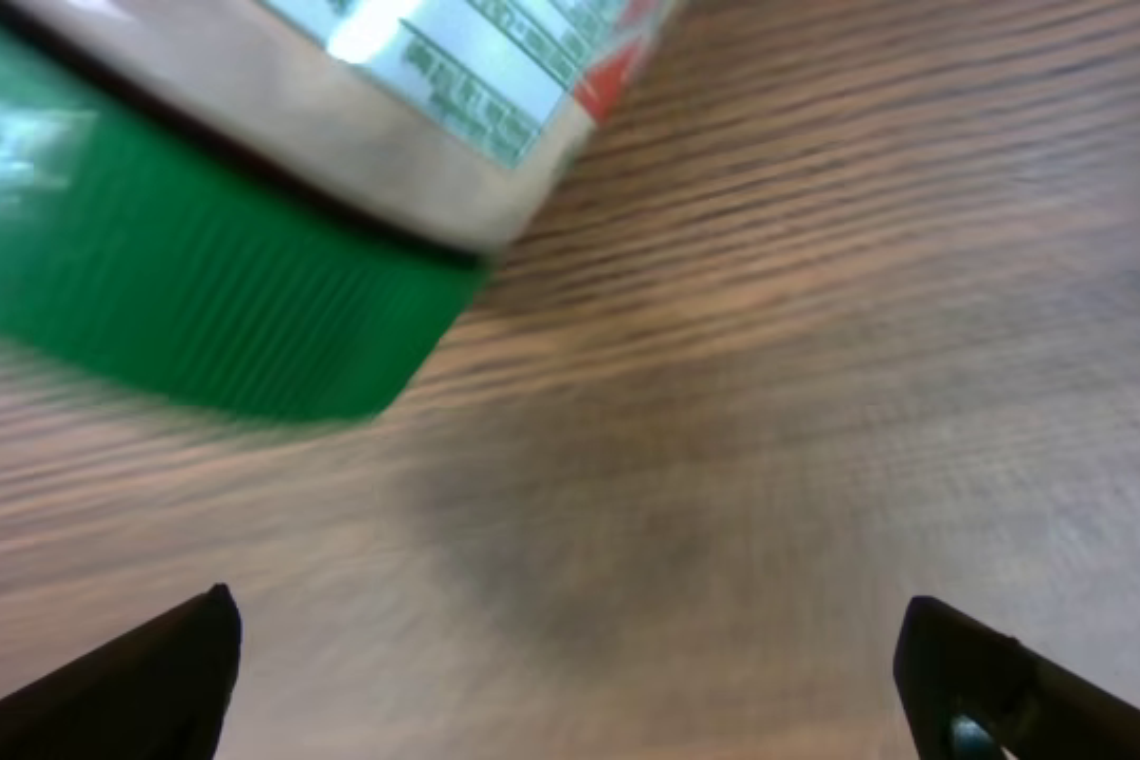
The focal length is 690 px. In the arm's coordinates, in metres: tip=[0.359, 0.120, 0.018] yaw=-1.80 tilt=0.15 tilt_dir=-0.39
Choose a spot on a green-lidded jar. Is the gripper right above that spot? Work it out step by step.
Green-lidded jar: at (224, 182)
Where the gripper would land: (563, 514)
Error right in the image ≈ -0.029 m
Error up in the image ≈ 0.060 m
Image right, in the arm's axes = (cos(yaw), sin(yaw)) = (cos(-1.80), sin(-1.80)) = (-0.227, -0.974)
Image up, in the arm's axes = (-sin(yaw), cos(yaw)) = (0.974, -0.227)
Move = error right * image right + error up * image up = -0.029 * (-0.227, -0.974) + 0.060 * (0.974, -0.227) = (0.065, 0.015) m
Target = tip + move = (0.359, 0.120) + (0.065, 0.015) = (0.424, 0.135) m
Length of the move = sqrt(0.065^2 + 0.015^2) = 0.067 m
Lined up (within 0.02 m)? 0.067 >= 0.02, so no
